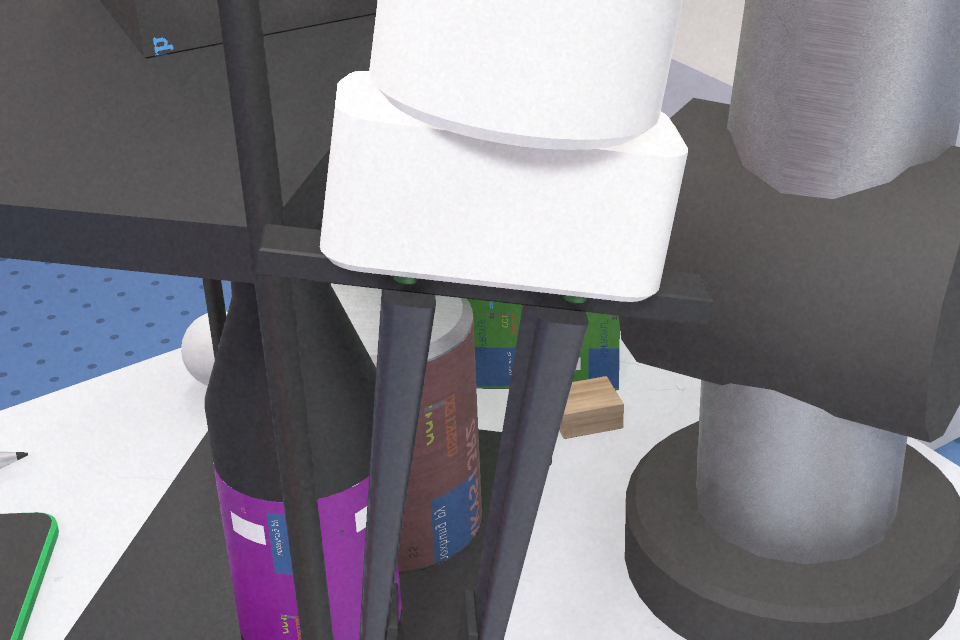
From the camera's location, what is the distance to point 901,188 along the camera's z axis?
20.40 inches

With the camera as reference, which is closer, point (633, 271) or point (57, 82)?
point (633, 271)

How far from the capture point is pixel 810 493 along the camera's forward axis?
22.81 inches

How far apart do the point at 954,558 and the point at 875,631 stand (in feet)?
0.16

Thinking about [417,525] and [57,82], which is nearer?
[57,82]

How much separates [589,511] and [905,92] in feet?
0.85

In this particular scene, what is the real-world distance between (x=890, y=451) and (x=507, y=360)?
23.4cm

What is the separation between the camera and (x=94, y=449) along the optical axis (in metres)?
0.74

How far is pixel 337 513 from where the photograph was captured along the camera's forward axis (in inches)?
19.57

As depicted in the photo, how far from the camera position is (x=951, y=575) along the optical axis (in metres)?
0.59

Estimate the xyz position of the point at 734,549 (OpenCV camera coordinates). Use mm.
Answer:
(103, 93, 607)

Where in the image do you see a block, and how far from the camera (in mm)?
[592,408], 729 mm

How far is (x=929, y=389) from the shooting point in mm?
517

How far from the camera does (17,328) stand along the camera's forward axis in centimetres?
205.1

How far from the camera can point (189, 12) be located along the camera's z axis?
43.6 centimetres

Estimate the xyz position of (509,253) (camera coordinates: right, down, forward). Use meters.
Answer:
(0.006, -0.013, 0.290)

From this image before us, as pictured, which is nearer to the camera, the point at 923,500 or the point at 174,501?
the point at 923,500

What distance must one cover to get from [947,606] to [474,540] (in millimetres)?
197
